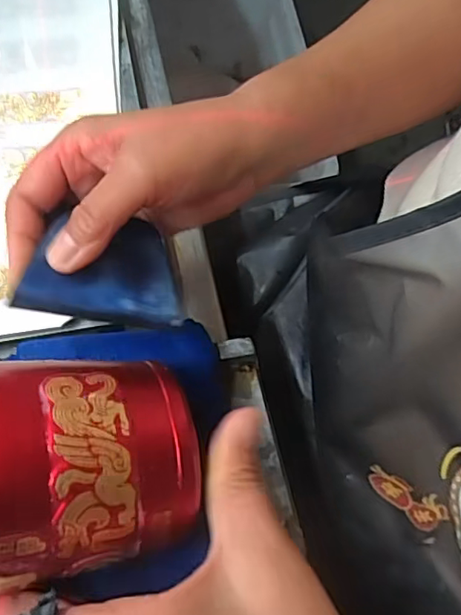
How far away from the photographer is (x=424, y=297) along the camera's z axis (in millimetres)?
223

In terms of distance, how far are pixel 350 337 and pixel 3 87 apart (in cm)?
30.1

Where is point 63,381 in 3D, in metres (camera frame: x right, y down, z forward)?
(-0.067, 0.028, 0.204)

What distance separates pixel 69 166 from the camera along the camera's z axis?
0.235 metres

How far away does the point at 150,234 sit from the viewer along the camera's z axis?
0.843 ft

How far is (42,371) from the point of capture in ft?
0.712

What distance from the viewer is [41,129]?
0.361m

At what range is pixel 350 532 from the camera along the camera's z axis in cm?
31.7

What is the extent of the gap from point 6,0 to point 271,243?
0.281 meters

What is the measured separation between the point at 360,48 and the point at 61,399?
0.237 metres

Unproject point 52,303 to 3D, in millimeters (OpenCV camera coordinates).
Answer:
(-81, -2, 231)

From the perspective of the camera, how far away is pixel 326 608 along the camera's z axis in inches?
7.98

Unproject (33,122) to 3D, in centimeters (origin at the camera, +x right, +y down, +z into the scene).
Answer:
(-14.5, -13.4, 36.0)

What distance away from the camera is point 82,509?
0.620 ft

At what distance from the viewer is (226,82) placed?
1237mm

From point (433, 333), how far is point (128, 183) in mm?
132
